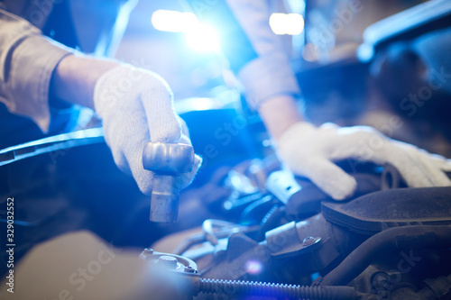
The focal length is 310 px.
Now determine: the metal tool or the white work glove seen at (x=138, y=120), which is farther from the camera?
Answer: the white work glove
Depth estimate for the shirt cuff seen at (x=34, y=77), please.
Answer: about 37.2 centimeters
camera distance: the surface at (x=201, y=198) less than the surface at (x=102, y=179)? (yes/no)
Answer: no
If I'm looking through this camera, how far away is the surface at (x=251, y=27)?
Answer: about 52.1 centimeters
